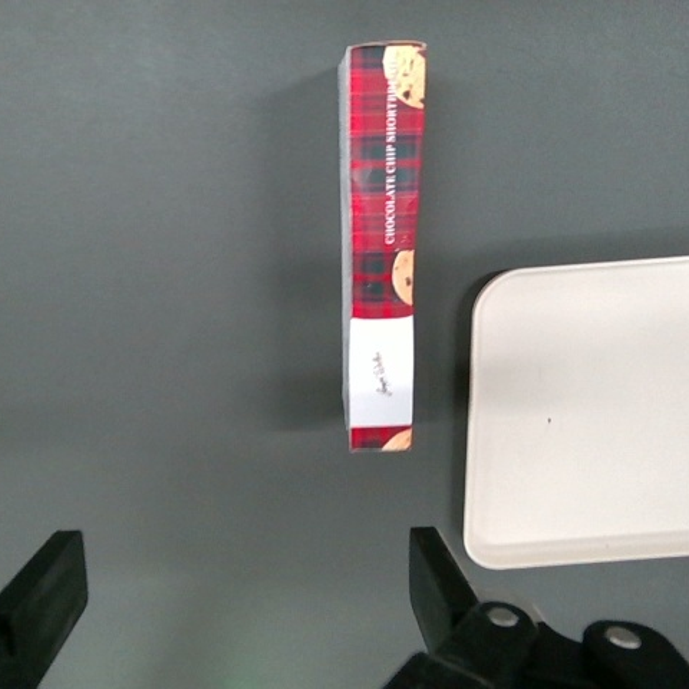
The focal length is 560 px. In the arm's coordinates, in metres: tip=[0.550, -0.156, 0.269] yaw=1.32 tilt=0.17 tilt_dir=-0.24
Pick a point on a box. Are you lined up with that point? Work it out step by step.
Box: pixel (383, 75)
Spot straight below the gripper: (264, 308)
Gap right in the picture ≈ 0.064 m
Gap up in the picture ≈ 0.143 m
Picture right, in the arm's axes = (cos(yaw), sin(yaw)) = (cos(1.32), sin(1.32)) = (0.248, 0.969)
Picture up, in the arm's axes = (-sin(yaw), cos(yaw)) = (-0.969, 0.248)
Move = gap right * picture right + gap up * picture up = 0.064 * (0.248, 0.969) + 0.143 * (-0.969, 0.248) = (-0.123, 0.097) m
New position = tip + move = (0.550, -0.156) + (-0.123, 0.097) = (0.427, -0.059) m
Length of the move = sqrt((-0.123)^2 + 0.097^2) = 0.157 m
Lined up (within 0.02 m)? 0.157 >= 0.02, so no
